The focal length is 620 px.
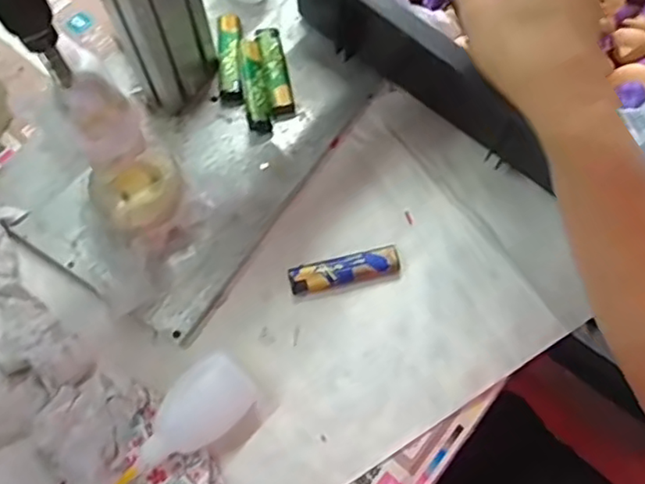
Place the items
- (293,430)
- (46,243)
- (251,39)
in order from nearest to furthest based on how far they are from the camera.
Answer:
(293,430), (46,243), (251,39)

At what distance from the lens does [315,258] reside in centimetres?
45.8

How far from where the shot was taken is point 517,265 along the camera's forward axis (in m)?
0.45

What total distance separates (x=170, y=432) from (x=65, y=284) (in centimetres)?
14.1

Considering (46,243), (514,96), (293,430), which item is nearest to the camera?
(514,96)

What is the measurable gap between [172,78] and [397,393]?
0.28 meters

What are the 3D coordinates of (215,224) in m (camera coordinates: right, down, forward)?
(-0.079, -0.013, 0.455)

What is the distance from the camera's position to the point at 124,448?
0.40 metres

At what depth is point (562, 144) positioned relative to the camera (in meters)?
0.32

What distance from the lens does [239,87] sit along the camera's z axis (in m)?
0.49

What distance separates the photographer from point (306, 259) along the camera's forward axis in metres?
0.46

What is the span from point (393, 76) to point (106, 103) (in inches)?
9.98

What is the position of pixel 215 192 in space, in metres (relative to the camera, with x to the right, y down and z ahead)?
(-0.080, -0.037, 0.464)

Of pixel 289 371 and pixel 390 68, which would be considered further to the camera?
pixel 390 68

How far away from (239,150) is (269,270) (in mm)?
100

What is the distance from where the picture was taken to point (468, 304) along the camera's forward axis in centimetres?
44.5

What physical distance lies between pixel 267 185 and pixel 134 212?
0.339 feet

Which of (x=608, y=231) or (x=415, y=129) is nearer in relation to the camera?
(x=608, y=231)

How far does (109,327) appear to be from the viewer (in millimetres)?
432

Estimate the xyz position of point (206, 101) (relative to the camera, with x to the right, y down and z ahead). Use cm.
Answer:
(-9.4, -11.4, 50.1)

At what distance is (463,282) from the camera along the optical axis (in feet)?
1.48

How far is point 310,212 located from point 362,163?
0.06 metres
